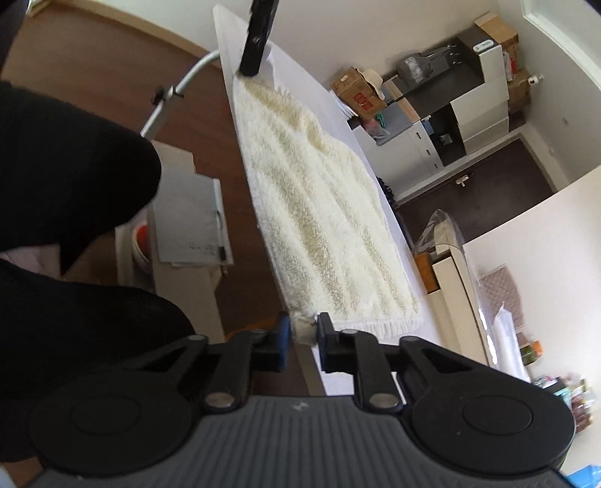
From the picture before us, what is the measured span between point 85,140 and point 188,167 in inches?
14.60

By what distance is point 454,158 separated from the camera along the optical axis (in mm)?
2919

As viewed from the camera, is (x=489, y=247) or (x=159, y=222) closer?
(x=159, y=222)

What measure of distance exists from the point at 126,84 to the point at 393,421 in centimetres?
144.9

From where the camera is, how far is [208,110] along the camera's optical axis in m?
1.302

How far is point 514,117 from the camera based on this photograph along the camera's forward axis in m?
2.250

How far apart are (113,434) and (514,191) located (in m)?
3.692

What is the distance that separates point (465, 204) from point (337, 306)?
3473mm

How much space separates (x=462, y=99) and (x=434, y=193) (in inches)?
57.70

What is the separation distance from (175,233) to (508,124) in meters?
3.546

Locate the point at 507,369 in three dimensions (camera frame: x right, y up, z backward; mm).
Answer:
(392, -220, -393)

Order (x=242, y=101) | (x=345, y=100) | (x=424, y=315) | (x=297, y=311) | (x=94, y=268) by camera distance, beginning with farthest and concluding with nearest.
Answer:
1. (x=345, y=100)
2. (x=94, y=268)
3. (x=424, y=315)
4. (x=242, y=101)
5. (x=297, y=311)

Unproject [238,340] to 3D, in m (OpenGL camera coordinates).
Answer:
(-0.021, -0.029, -0.088)

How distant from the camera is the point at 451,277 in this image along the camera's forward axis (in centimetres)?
44.2

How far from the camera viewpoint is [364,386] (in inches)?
2.38

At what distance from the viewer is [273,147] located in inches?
8.72

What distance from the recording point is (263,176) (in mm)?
196

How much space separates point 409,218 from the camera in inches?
132.79

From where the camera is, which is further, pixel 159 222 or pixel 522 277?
pixel 522 277

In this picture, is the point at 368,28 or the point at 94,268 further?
the point at 368,28

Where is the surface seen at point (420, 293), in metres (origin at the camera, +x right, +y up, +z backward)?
(0.192, -0.064, -0.423)

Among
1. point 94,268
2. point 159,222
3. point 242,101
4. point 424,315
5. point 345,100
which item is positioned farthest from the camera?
point 345,100

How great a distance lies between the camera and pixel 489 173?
9.144ft
